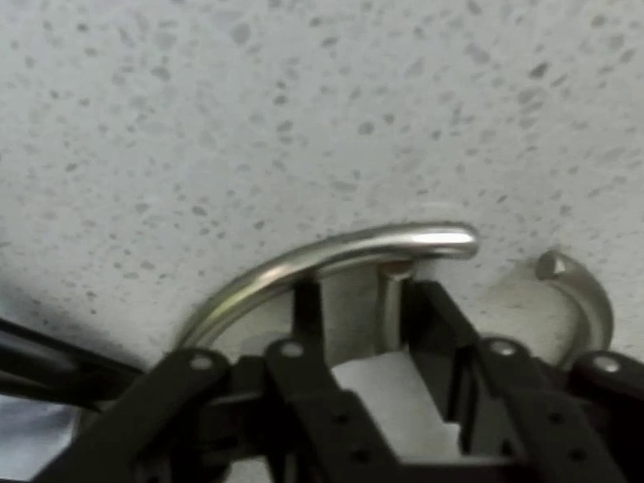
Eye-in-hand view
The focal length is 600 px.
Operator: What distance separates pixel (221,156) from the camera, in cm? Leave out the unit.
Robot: 13.0
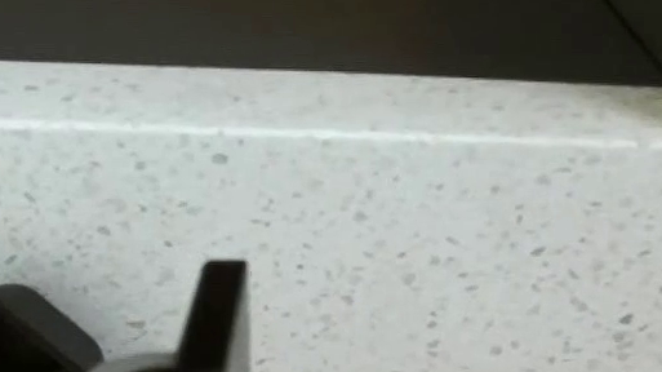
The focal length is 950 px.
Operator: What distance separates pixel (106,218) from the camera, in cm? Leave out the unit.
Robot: 23.5
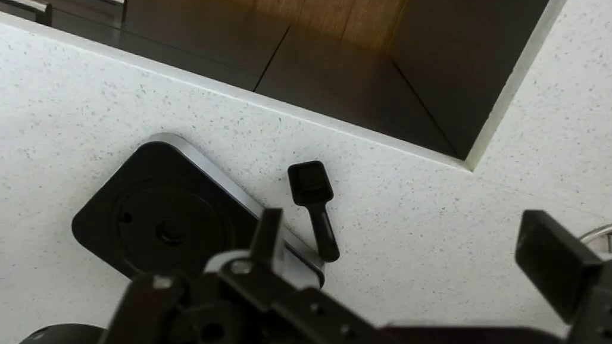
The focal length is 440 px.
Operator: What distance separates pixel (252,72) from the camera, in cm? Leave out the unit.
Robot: 64.1
